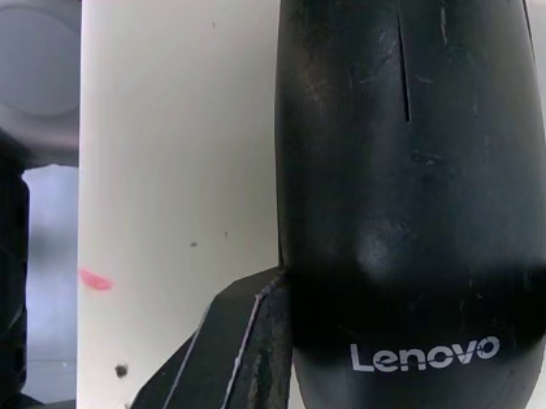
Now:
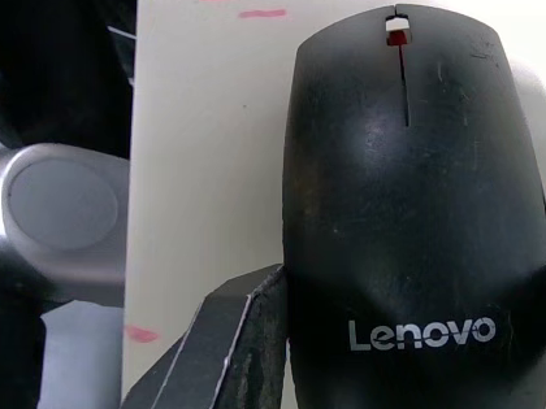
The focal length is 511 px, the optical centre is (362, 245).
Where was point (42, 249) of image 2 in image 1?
[13, 115]
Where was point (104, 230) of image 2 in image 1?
hidden
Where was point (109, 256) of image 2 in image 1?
hidden
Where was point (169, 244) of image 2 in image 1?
[125, 187]
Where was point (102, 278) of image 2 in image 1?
hidden
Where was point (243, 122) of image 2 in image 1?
[211, 46]
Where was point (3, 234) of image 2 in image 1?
out of view
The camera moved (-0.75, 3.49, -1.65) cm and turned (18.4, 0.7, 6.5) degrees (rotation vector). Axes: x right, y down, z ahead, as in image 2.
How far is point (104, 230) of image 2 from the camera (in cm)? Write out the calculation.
In image 1: hidden, so can't triangulate
Depth by eye ≈ 30.8 cm
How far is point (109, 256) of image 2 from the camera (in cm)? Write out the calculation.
In image 1: hidden, so can't triangulate
Depth by eye ≈ 30.9 cm
